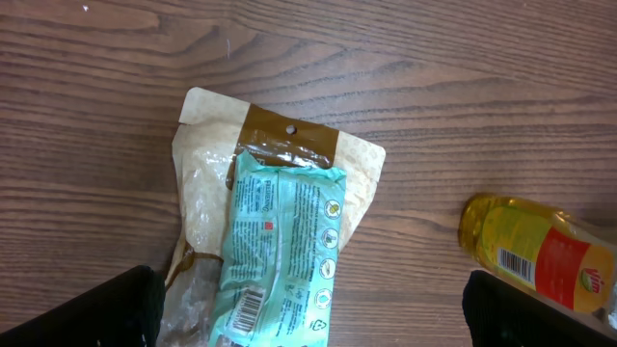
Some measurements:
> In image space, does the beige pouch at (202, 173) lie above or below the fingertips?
above
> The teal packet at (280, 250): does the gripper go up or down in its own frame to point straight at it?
down
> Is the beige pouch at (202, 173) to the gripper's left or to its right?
left
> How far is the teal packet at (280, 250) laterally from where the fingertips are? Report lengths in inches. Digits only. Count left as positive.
0.7
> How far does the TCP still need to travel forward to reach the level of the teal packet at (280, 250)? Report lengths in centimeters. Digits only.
8.8
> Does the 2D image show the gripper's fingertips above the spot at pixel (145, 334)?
yes
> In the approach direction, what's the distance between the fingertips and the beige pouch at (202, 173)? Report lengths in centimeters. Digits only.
11.5
